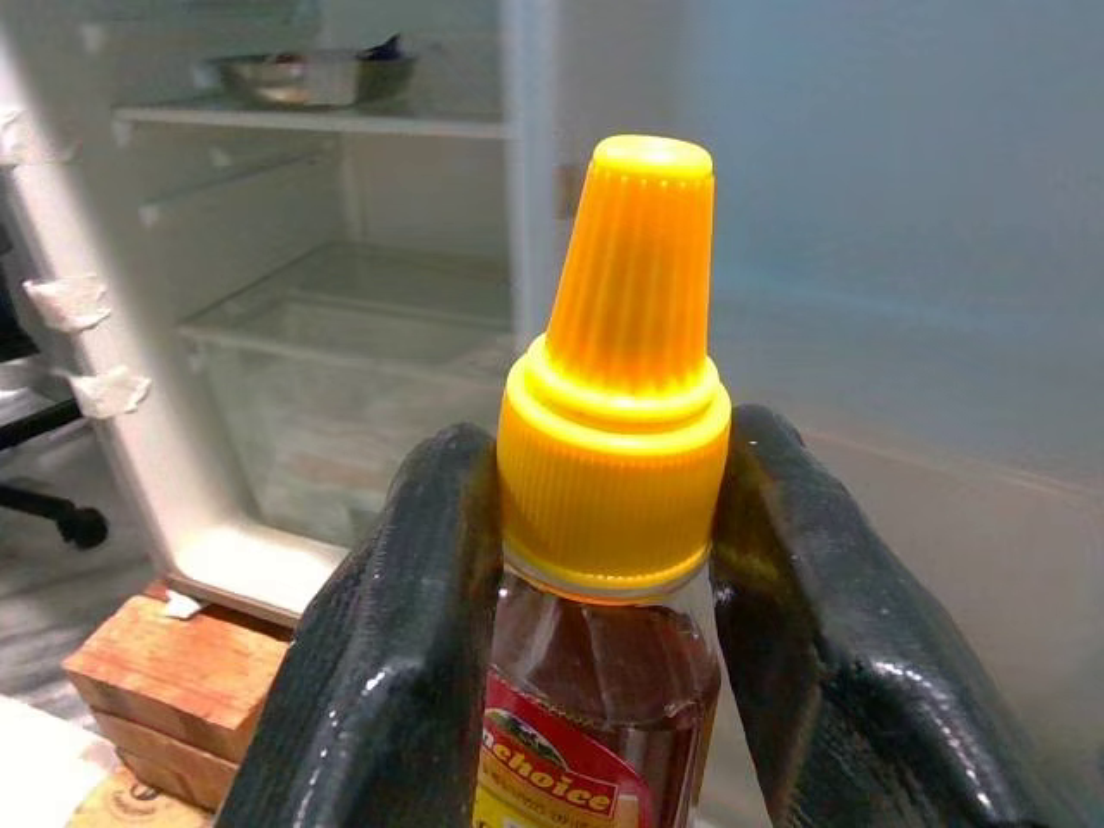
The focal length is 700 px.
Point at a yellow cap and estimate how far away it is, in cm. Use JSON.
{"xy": [614, 401], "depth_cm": 7.2}
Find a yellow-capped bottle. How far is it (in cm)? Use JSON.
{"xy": [604, 680], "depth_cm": 8.7}
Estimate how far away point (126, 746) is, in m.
0.708
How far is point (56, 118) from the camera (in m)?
0.496
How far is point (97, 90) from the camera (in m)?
0.518
